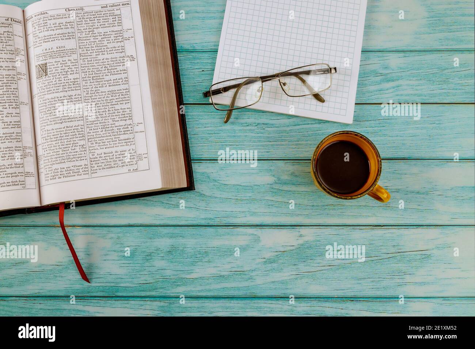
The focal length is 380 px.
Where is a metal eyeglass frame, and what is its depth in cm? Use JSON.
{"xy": [269, 79], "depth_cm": 39.3}
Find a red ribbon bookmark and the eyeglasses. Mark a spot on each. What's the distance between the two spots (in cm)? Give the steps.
Red ribbon bookmark: pixel (71, 245), depth ≈ 38.2 cm
Eyeglasses: pixel (255, 87), depth ≈ 39.2 cm
Gap across the image ≈ 24.9 cm
Depth gap = 39.2 - 38.2 = 1.0 cm
Total distance = sqrt(gap across the image^2 + depth gap^2) = sqrt(24.9^2 + 1.0^2) = 24.9 cm
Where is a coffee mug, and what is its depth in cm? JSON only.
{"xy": [348, 167], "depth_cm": 37.0}
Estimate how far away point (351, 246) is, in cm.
39.6
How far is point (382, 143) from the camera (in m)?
0.401
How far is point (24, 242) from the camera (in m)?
0.396
